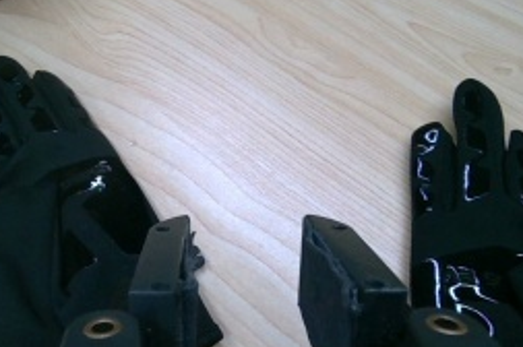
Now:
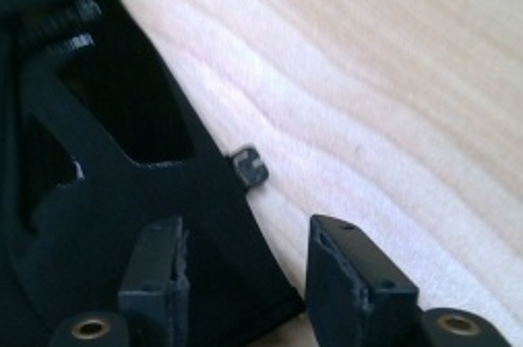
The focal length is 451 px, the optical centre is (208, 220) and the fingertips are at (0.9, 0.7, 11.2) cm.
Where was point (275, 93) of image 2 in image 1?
[212, 214]
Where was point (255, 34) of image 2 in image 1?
[202, 179]
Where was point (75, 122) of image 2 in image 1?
[93, 233]
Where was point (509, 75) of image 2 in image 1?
[347, 201]
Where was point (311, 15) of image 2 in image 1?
[234, 167]
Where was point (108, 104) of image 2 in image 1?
[113, 222]
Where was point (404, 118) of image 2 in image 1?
[287, 227]
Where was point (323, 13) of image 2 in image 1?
[241, 166]
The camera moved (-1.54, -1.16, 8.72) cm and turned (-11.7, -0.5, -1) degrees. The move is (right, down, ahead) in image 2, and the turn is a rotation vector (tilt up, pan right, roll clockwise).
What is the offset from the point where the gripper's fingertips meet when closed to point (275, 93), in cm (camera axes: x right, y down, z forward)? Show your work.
Match in image 1: (212, 214)
Lens distortion: small
Without the rotation = (212, 214) rotated by (11.7, 0.5, 1) degrees = (217, 120)
Shift in x = 217 - 275 = -58 px
Pixels from centre = 217 - 208 = 9 px
Depth = (focal length * move right - pixels from centre * move ahead) / shift = (451 * (-1.54) - 9 * 8.72) / (-58) = (-694.54 - 78.48) / (-58) = -773.02 / (-58) = 13.3 cm
Right of the camera = (x - centre x) * depth / focal length = (275 - 208) * 13.3 / 451 = 2.0 cm
Down from the camera = (y - centre y) * depth / focal length = (93 - 220) * 13.3 / 451 = -3.7 cm
Offset = (right, down, depth) - fingertips = (2.0, -3.7, 13.3) - (0.9, 0.7, 11.2) = (1.1, -4.4, 2.1) cm
Is that point where the fingertips would close? no
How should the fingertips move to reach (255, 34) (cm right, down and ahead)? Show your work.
Match in image 1: (202, 179)
Lens distortion: small
Without the rotation = (202, 179) rotated by (11.7, 0.5, 1) degrees = (207, 83)
Shift in y = 83 - 34 = 49 px
Pixels from centre = 83 - 220 = -137 px
Depth = (focal length * move down - pixels from centre * move ahead) / shift = (451 * (-1.16) - (-137) * 8.72) / 49 = (-523.16 - (-1194.64)) / 49 = 671.48 / 49 = 13.7 cm
Right of the camera = (x - centre x) * depth / focal length = (255 - 208) * 13.7 / 451 = 1.4 cm
Down from the camera = (y - centre y) * depth / focal length = (34 - 220) * 13.7 / 451 = -5.7 cm
Offset = (right, down, depth) - fingertips = (1.4, -5.7, 13.7) - (0.9, 0.7, 11.2) = (0.5, -6.4, 2.5) cm
Is that point where the fingertips would close? no
